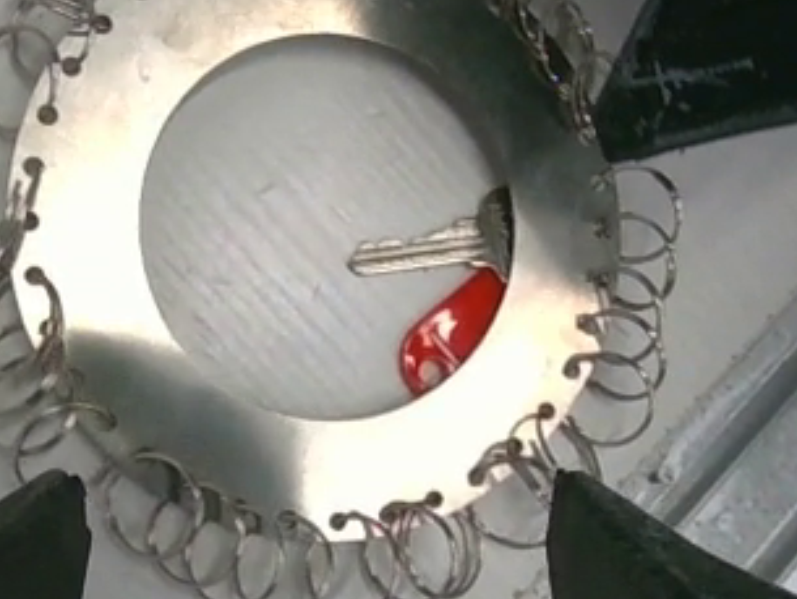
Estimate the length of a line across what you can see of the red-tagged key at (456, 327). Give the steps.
Physical size ≈ 3.4 cm
Edges: (404, 380), (504, 280)
Apparent size = √((504 − 404)² + (380 − 280)²) = 141 px
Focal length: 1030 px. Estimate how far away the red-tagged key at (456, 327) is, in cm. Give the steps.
Distance from the camera = focal length × physical size / apparent size = 1030 × 3.4 / 141 = 24.8 cm
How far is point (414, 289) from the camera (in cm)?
24.1
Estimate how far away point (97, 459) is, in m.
0.223
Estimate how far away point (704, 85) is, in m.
0.191
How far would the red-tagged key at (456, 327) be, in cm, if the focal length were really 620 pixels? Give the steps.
Distance from the camera = focal length × physical size / apparent size = 620 × 3.4 / 141 = 15.0 cm
